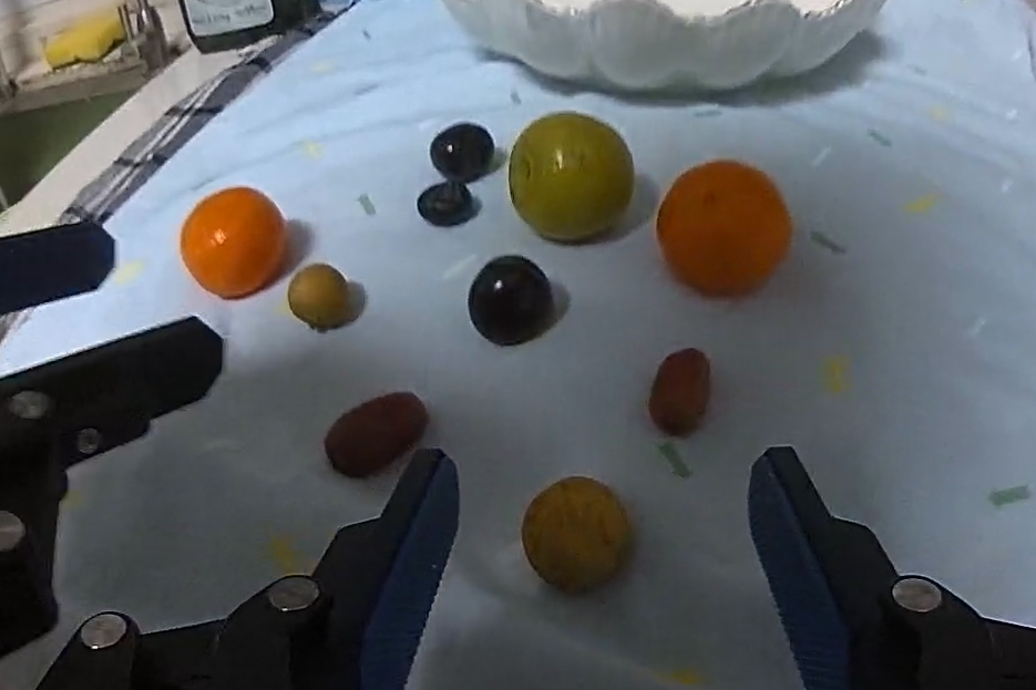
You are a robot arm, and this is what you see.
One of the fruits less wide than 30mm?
no
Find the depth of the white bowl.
282mm
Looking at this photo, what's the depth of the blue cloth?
223mm
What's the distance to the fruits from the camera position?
239mm
